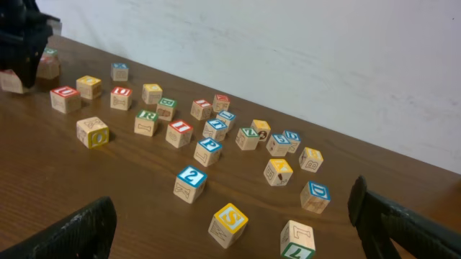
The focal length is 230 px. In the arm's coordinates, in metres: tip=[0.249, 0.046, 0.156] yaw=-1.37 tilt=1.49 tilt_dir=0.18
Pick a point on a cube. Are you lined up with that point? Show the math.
Cube: pixel (91, 128)
Spot straight below the gripper: below the picture
Error right in the picture ≈ -0.160 m
Error up in the picture ≈ 0.209 m
Picture right, in the arm's axes = (cos(yaw), sin(yaw)) = (cos(-1.37), sin(-1.37)) = (0.199, -0.980)
Picture up, in the arm's axes = (-sin(yaw), cos(yaw)) = (0.980, 0.199)
Move = error right × picture right + error up × picture up = -0.160 × (0.199, -0.980) + 0.209 × (0.980, 0.199) = (0.173, 0.198) m
Goal = tip + move = (0.249, 0.046) + (0.173, 0.198) = (0.422, 0.244) m
Length of the move = √(0.173² + 0.198²) = 0.263 m
Lined up (within 0.02 m)? 0.263 ≥ 0.02, so no
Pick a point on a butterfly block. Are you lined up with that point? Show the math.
Butterfly block: pixel (180, 130)
Spot straight below the gripper: below the picture
Error right in the picture ≈ -0.046 m
Error up in the picture ≈ 0.251 m
Picture right, in the arm's axes = (cos(yaw), sin(yaw)) = (cos(-1.37), sin(-1.37)) = (0.199, -0.980)
Picture up, in the arm's axes = (-sin(yaw), cos(yaw)) = (0.980, 0.199)
Move = error right × picture right + error up × picture up = -0.046 × (0.199, -0.980) + 0.251 × (0.980, 0.199) = (0.237, 0.095) m
Goal = tip + move = (0.249, 0.046) + (0.237, 0.095) = (0.486, 0.141) m
Length of the move = √(0.237² + 0.095²) = 0.255 m
Lined up (within 0.02 m)? 0.255 ≥ 0.02, so no
